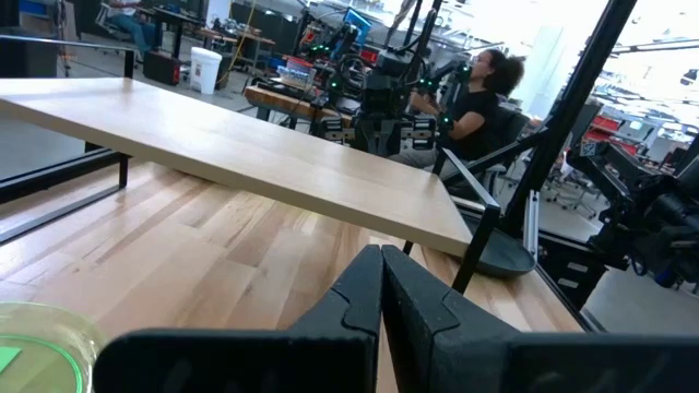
EE-frame delta to the translucent neon green round plate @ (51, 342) (cm) = 23.0 left, 12.9 down, 10.7 forward
